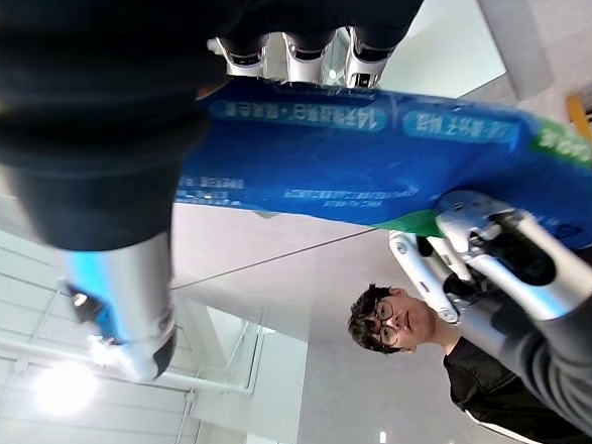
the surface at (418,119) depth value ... 11.8 cm
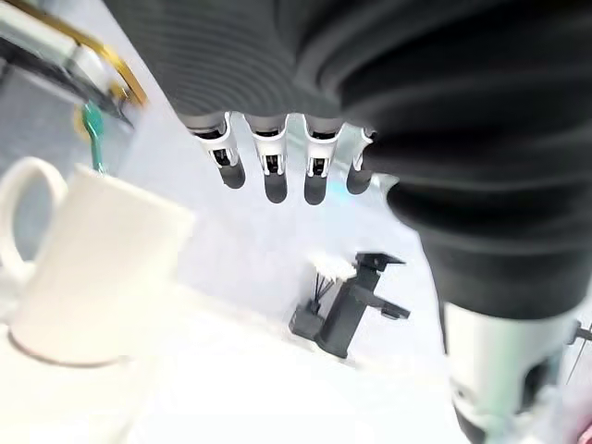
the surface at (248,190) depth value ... 48.7 cm
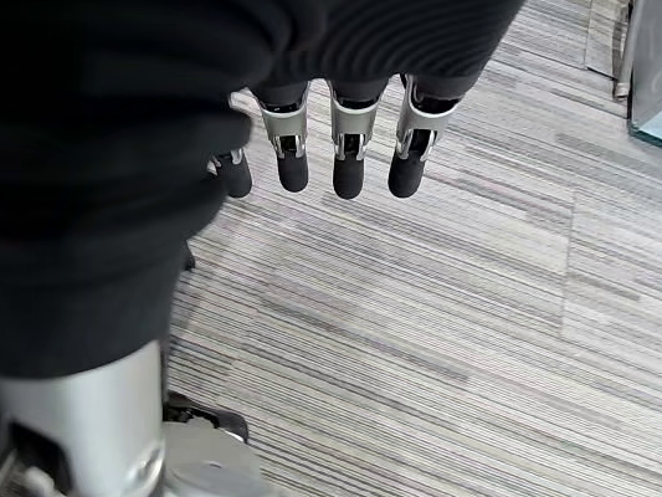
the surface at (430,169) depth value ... 70.9 cm
